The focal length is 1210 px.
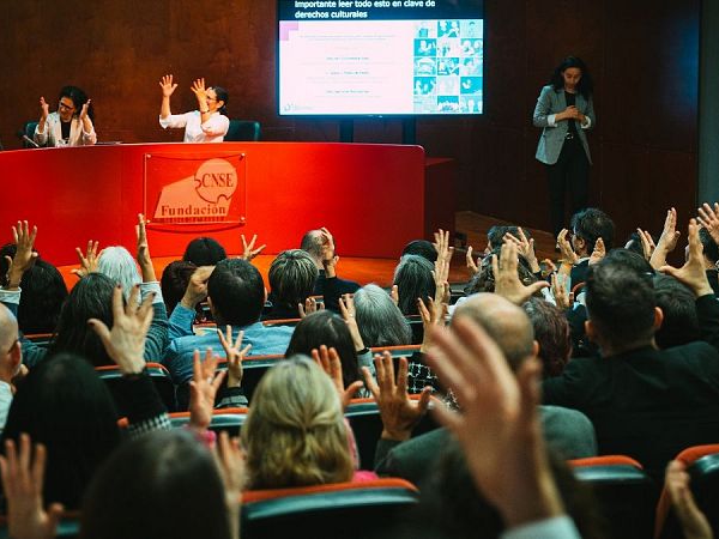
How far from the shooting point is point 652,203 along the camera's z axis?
995 cm

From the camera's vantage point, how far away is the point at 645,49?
390 inches

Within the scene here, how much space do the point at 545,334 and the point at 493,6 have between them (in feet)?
30.5

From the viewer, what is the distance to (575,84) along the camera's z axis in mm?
9603

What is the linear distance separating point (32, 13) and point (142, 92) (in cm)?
124

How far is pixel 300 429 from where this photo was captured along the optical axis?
96.0 inches

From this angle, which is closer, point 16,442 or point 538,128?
point 16,442

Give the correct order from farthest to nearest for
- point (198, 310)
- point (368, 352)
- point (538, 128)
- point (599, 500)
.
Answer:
point (538, 128)
point (198, 310)
point (368, 352)
point (599, 500)

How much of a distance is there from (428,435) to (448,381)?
131cm

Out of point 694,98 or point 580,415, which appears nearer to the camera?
point 580,415

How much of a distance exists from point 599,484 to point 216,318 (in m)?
2.37

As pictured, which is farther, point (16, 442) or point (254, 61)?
point (254, 61)

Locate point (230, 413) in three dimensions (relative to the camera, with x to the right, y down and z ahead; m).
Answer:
(-0.32, 0.35, 3.00)

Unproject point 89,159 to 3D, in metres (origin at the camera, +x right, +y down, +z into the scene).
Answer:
(-1.96, -0.80, 8.91)

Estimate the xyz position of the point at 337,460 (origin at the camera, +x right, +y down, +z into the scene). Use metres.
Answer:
(-0.04, 0.39, 2.45)

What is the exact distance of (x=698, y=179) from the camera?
369 inches

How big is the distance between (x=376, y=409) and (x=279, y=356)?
829 mm

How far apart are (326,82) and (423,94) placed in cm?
83

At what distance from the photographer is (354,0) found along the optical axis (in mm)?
10156

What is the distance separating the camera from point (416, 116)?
10.4 meters

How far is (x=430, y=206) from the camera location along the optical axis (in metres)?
9.42

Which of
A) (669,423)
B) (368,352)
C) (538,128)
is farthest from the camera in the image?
(538,128)

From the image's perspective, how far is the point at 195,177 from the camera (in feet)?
30.1
